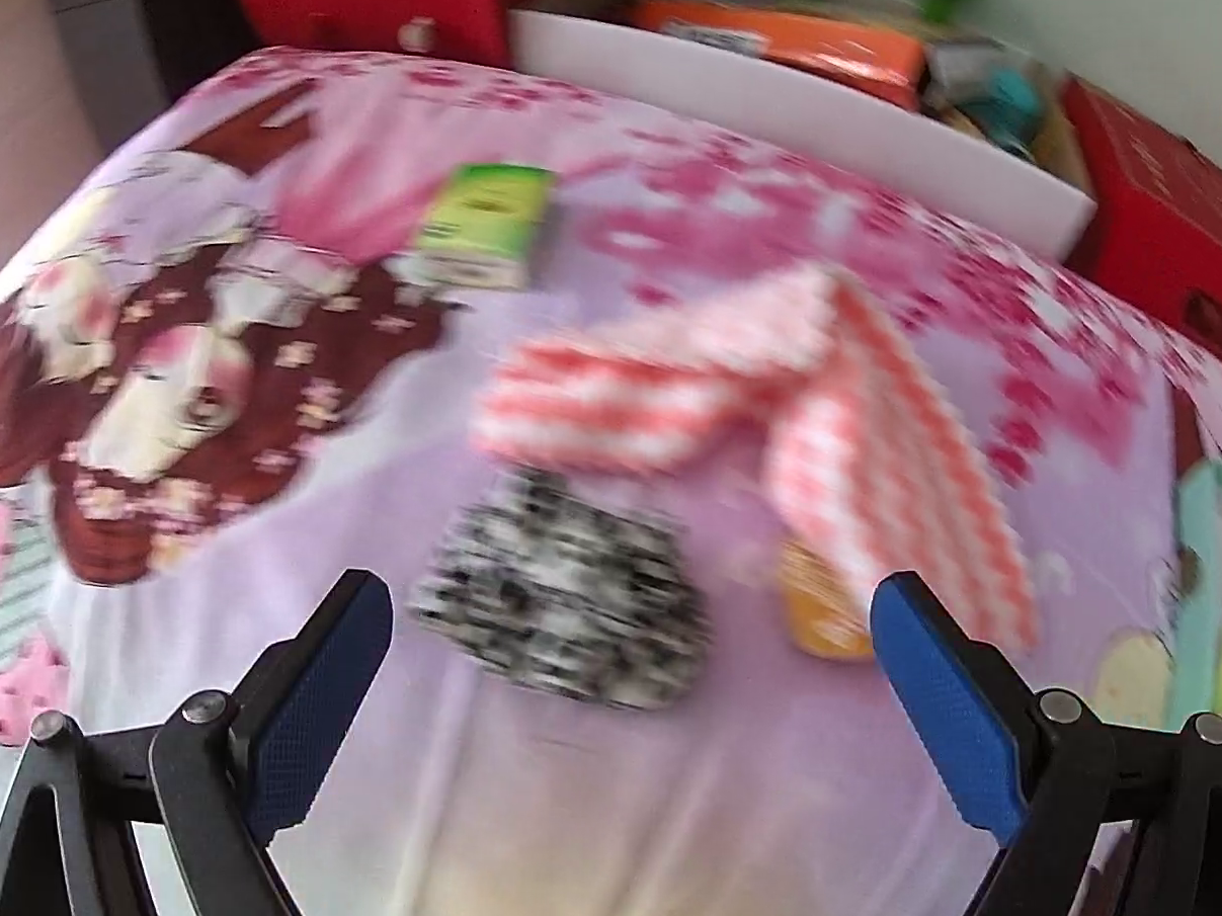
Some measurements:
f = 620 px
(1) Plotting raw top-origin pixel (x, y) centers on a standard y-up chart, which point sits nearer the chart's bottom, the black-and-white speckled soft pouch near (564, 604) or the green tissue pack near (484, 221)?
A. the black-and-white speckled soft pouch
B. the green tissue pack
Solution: B
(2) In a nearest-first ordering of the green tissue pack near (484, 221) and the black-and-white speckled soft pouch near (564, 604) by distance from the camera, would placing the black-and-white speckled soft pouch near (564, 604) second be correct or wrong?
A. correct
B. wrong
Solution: B
